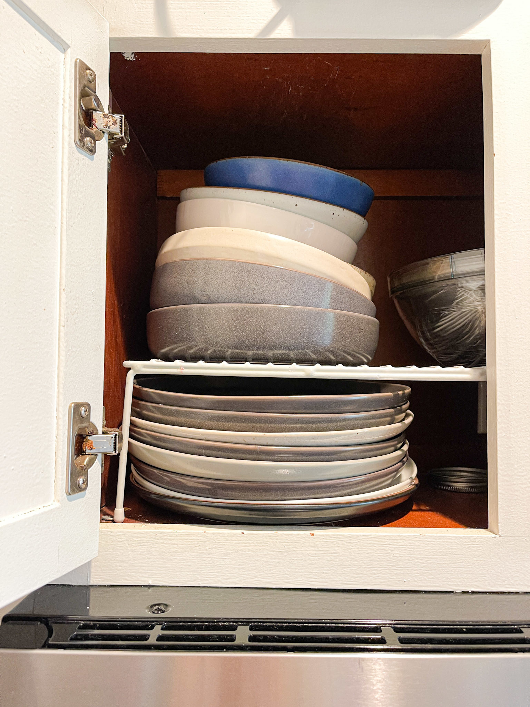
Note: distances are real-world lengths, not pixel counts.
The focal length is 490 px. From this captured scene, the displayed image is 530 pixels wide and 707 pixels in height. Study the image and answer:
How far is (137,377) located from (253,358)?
36cm

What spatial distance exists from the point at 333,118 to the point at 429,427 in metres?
0.66

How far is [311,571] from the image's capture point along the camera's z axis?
589 millimetres

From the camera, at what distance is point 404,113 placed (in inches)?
32.8

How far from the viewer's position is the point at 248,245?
0.68 metres

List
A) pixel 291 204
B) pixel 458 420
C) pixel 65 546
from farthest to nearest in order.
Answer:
pixel 458 420, pixel 291 204, pixel 65 546

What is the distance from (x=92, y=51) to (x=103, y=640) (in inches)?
25.6

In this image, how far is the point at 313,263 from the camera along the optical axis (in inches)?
27.1

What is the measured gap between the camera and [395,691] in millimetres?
517

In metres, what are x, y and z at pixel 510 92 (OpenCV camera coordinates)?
(0.30, -0.32, 0.60)

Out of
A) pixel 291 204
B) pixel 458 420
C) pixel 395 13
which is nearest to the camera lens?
pixel 395 13

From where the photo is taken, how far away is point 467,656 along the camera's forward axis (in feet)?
1.69

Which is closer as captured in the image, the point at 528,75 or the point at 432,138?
the point at 528,75

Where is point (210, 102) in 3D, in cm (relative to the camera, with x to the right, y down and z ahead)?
(-9, -41, 81)

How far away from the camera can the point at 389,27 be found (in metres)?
0.60

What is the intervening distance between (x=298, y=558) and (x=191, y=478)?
0.54ft

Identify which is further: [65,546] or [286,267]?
[286,267]

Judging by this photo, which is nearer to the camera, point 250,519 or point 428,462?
point 250,519

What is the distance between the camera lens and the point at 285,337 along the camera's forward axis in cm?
67

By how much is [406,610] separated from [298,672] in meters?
0.14

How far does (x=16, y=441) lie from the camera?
45cm

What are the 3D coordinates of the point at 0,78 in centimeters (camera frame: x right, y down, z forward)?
(-23, -24, 43)

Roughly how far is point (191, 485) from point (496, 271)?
462 mm
